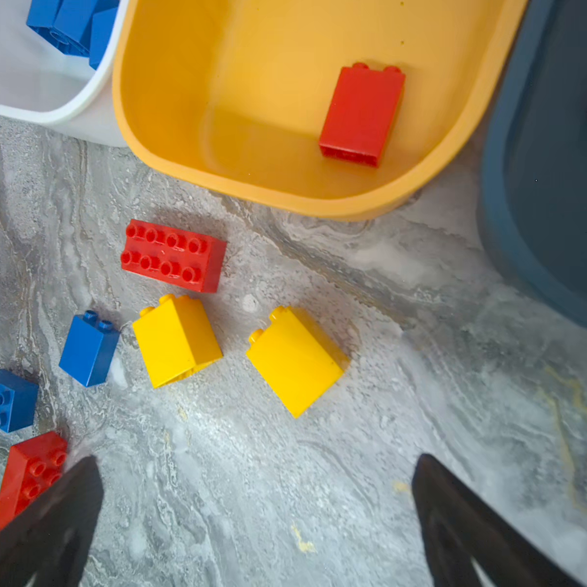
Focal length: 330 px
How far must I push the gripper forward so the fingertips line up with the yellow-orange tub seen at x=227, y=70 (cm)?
18.3 cm.
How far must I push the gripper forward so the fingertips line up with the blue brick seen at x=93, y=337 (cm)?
12.8 cm.
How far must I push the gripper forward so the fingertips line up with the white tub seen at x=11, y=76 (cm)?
23.4 cm.
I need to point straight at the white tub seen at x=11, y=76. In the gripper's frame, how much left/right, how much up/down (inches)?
Left: 7.2 in and up: 4.3 in.
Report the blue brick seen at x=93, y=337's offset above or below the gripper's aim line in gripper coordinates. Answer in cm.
Down: 4.5 cm.
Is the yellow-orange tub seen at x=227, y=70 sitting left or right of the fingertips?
Left.
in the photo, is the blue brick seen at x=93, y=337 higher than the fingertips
Yes.
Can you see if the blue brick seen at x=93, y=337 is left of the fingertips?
Yes.
